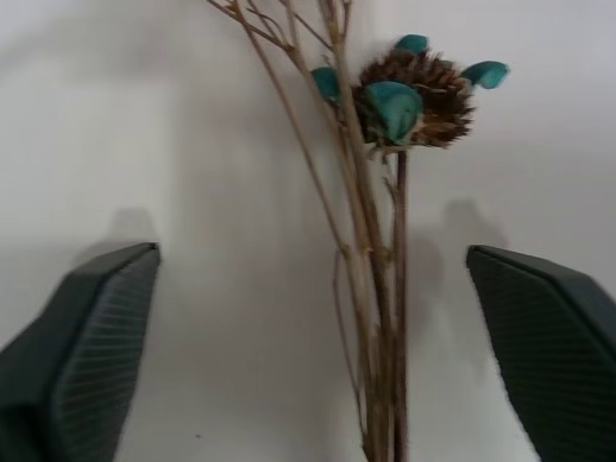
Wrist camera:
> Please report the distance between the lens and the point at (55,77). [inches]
4.4 in
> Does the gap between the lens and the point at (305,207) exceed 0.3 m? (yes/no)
no
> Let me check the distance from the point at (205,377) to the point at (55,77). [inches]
3.2 in
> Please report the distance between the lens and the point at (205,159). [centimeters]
11.8 cm
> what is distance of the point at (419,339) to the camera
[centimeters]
11.3 cm
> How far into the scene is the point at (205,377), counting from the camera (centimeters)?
10.5 cm
